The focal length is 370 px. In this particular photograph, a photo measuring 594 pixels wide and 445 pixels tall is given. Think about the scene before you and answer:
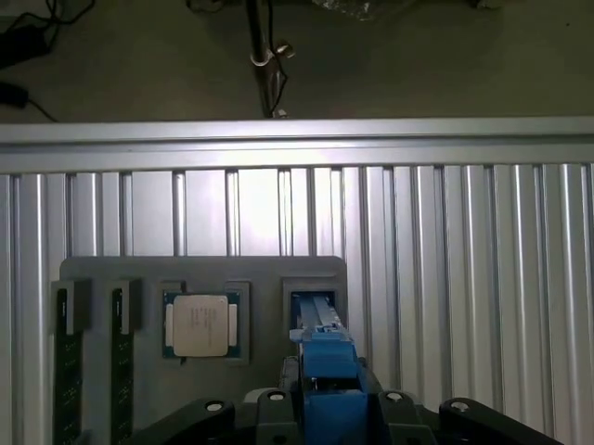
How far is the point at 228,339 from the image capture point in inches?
9.89

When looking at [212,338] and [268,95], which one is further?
[268,95]

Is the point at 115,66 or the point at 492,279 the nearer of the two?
the point at 492,279

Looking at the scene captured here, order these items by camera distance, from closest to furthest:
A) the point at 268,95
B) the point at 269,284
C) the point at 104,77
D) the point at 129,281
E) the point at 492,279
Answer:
the point at 129,281 < the point at 269,284 < the point at 492,279 < the point at 268,95 < the point at 104,77

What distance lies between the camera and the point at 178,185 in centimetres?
27.8

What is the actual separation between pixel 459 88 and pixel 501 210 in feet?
3.31

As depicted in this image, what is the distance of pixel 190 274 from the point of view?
10.36 inches

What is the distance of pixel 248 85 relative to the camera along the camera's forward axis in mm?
1112

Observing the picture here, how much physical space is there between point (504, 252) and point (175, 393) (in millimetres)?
271

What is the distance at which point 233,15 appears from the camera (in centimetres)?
112.2

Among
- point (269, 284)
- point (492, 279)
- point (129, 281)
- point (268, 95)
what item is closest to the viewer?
point (129, 281)

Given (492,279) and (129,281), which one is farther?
(492,279)

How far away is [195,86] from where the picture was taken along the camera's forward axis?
110.4 cm

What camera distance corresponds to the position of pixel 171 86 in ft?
3.61

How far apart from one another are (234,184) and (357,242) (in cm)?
10.5

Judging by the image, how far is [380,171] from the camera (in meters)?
0.29

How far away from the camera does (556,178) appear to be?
0.961 feet

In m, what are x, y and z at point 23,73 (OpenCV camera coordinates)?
(-0.819, -0.461, 1.085)

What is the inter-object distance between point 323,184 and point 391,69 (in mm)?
994

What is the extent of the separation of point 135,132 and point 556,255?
34.3 cm

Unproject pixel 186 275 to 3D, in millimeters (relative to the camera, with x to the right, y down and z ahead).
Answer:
(-79, 35, 263)

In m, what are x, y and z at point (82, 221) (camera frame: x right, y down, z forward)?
(-0.161, -0.004, 0.272)
